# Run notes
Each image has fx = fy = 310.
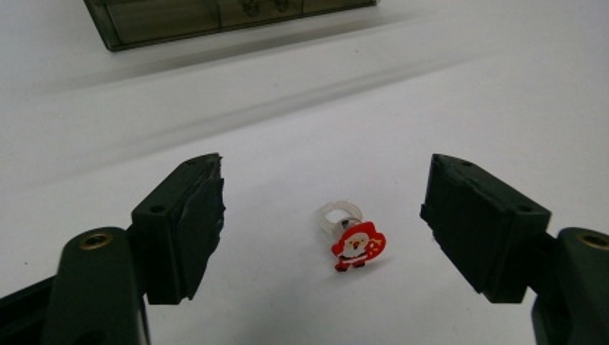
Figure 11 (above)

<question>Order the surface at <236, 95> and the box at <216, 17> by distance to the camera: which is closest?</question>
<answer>the surface at <236, 95></answer>
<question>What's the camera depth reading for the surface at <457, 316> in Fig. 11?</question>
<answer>about 131 millimeters</answer>
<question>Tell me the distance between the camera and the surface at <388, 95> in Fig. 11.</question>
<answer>about 214 millimeters</answer>
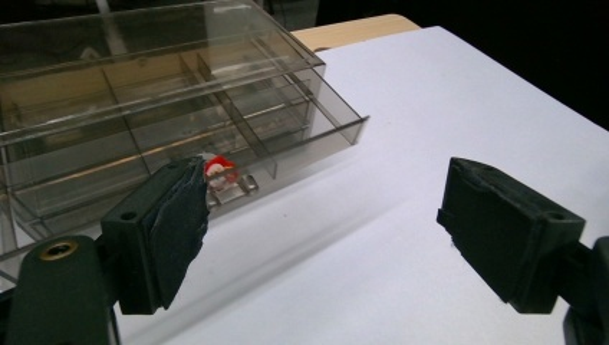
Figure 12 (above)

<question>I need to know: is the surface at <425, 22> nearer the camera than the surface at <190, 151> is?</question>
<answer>no</answer>
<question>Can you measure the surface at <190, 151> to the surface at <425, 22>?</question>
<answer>about 1086 millimeters</answer>
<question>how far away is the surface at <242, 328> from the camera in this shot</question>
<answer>about 215 millimeters</answer>
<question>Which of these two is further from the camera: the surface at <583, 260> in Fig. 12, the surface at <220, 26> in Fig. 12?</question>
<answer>the surface at <220, 26> in Fig. 12</answer>
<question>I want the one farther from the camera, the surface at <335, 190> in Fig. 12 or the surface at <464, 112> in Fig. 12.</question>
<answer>the surface at <464, 112> in Fig. 12</answer>
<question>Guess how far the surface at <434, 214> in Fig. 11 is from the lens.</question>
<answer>about 99 millimeters</answer>
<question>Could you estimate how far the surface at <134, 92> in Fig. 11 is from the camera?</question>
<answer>about 193 millimeters</answer>
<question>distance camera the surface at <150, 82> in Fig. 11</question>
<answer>about 200 millimeters</answer>
